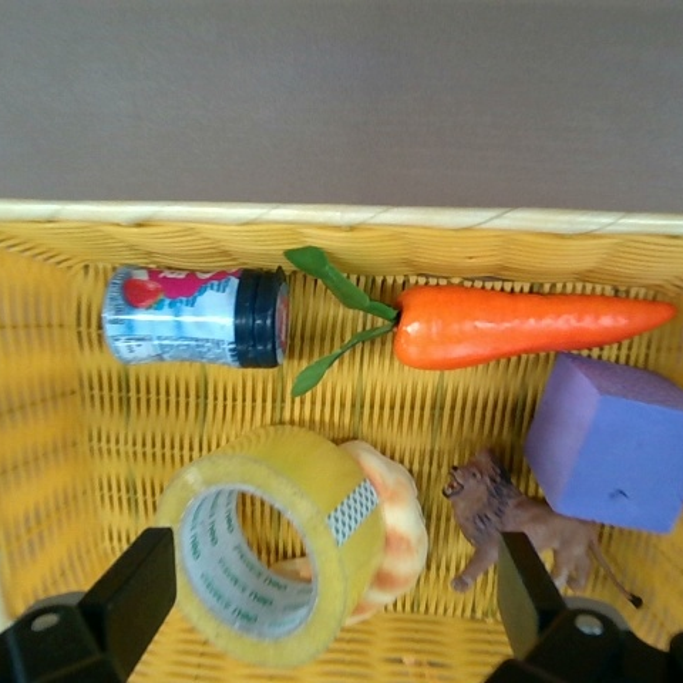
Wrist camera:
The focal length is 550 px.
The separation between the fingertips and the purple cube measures 14.6 cm.
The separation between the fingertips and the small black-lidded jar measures 13.2 cm.
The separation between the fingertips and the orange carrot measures 14.8 cm.
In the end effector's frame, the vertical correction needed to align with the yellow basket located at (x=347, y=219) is 10.2 cm up.
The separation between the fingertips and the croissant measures 14.0 cm.
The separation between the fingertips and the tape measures 19.6 cm.
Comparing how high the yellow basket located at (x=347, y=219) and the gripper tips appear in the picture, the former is higher.
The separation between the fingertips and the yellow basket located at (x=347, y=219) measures 12.3 cm.
